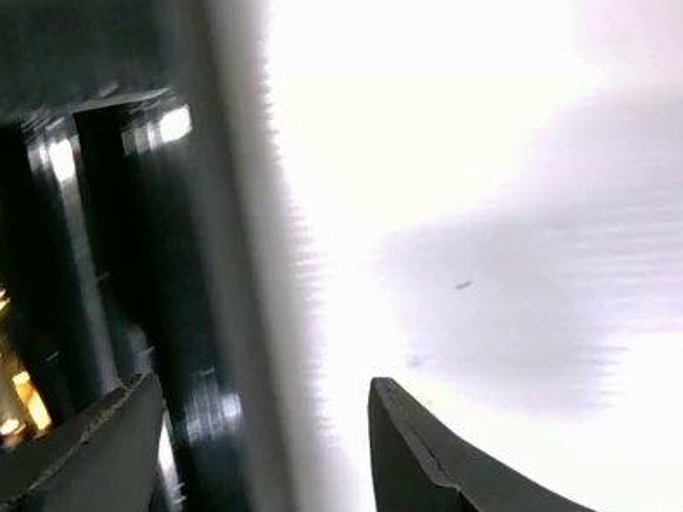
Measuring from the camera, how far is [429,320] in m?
0.252

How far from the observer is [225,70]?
9.44 inches

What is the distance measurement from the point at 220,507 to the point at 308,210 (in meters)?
0.131

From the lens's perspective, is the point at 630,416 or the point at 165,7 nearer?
the point at 165,7

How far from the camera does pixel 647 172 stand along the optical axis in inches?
9.00

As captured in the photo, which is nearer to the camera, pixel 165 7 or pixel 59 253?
pixel 165 7

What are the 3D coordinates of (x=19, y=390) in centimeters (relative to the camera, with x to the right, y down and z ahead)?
(-13.1, 5.4, 26.4)

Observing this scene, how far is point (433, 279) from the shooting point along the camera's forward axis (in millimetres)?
248

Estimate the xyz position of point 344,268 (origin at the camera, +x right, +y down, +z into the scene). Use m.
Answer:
(0.001, 0.005, 0.252)

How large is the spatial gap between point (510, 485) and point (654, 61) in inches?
6.99

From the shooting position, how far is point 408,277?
0.249 metres

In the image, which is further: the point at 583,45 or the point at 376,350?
the point at 376,350

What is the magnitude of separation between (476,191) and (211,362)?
0.117 meters

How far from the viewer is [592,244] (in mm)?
237

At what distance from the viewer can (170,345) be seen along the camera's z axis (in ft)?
0.858

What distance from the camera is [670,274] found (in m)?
0.235

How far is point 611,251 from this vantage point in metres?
0.237

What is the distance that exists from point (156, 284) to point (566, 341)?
5.99 inches

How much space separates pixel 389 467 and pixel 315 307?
14.1cm

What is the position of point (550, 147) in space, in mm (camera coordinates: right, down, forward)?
(68, -35, 231)

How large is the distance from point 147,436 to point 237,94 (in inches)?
5.57
